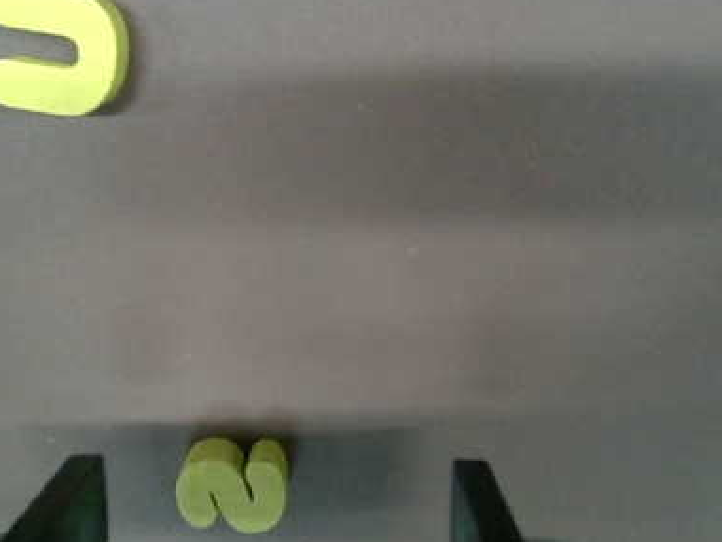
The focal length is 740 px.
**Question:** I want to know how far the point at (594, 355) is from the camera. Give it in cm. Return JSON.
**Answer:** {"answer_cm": 16.2}

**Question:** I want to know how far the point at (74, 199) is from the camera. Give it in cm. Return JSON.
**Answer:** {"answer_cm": 14.7}

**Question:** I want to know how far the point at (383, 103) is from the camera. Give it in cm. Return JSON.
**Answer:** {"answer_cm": 14.2}

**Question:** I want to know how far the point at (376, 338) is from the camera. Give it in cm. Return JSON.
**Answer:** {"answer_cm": 16.0}

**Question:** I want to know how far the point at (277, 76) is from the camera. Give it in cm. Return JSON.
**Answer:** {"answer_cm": 13.9}

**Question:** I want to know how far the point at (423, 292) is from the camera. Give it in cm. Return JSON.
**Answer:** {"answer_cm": 15.6}

